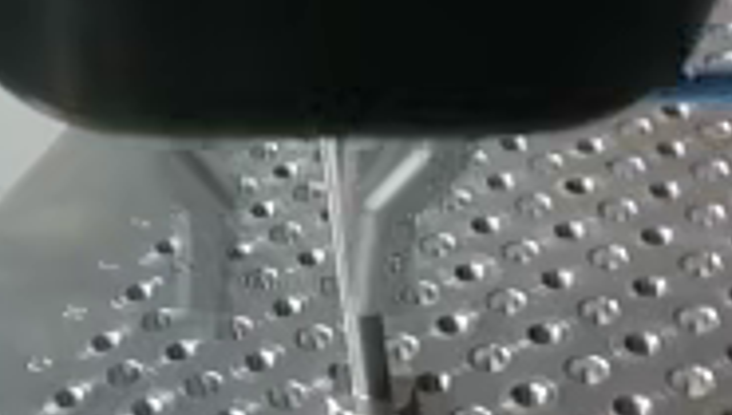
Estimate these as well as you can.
1. Can you tell if the surface at 227,258 is more than 17 centimetres away from the camera? Yes or no?
Yes.
2. depth of the surface at 726,1
Measure in cm. Reply in plain English.
The scene depth at the surface at 726,1 is 40.1 centimetres.
3. Could you estimate how far the surface at 457,413 is from the camera? Measure in cm. Reply in plain English.
From the viewpoint of this photo, the surface at 457,413 is 25.6 centimetres away.
